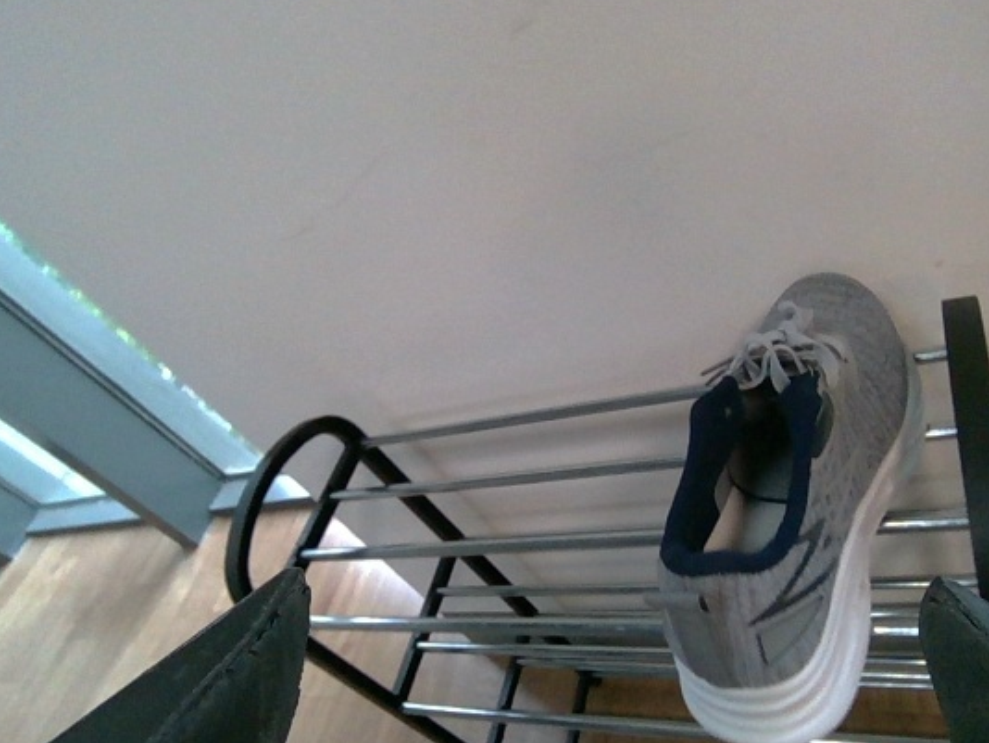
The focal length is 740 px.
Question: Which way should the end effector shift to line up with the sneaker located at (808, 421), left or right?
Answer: Right

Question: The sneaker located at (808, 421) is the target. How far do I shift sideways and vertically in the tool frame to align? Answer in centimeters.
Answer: 9.6 cm to the right, then 8.0 cm down

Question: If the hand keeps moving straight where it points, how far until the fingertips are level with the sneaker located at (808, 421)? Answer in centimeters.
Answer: Roughly 19.1 cm

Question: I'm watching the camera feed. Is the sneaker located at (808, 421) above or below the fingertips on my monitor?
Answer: Above

